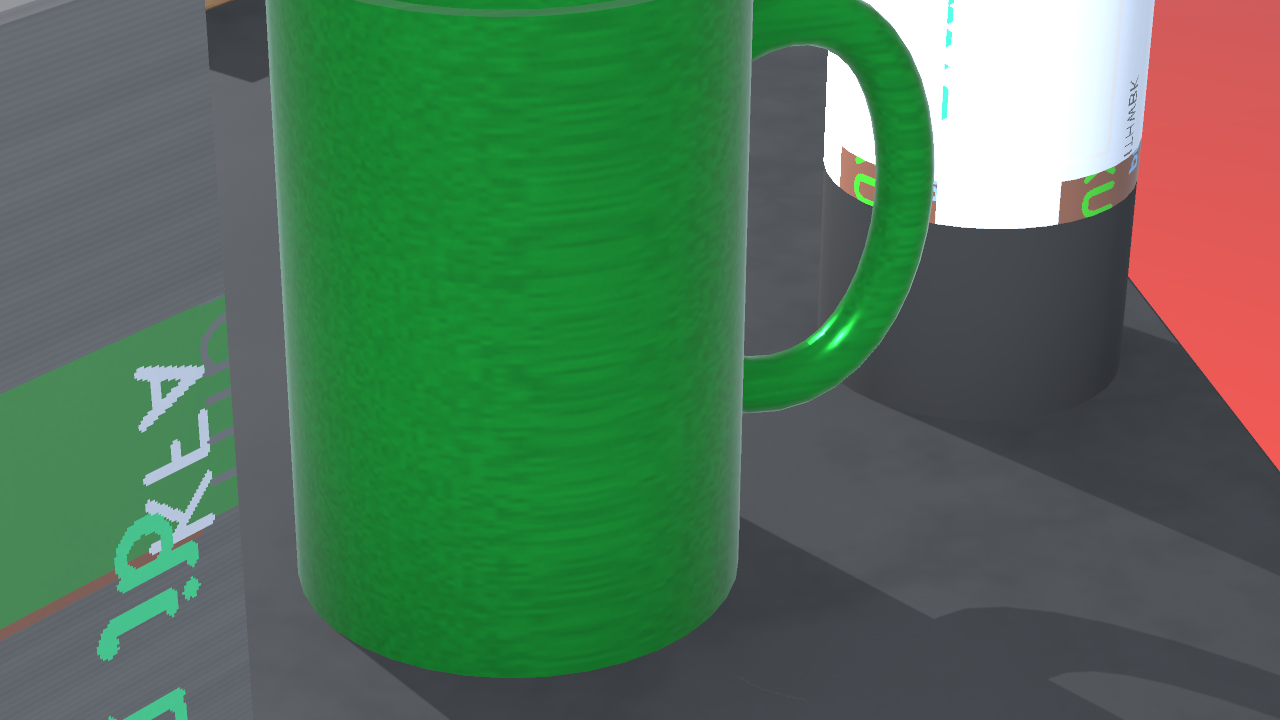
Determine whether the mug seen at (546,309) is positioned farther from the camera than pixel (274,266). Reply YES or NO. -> NO
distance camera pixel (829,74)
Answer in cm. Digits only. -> 53.1
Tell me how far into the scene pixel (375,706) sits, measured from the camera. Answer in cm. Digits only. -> 44.7
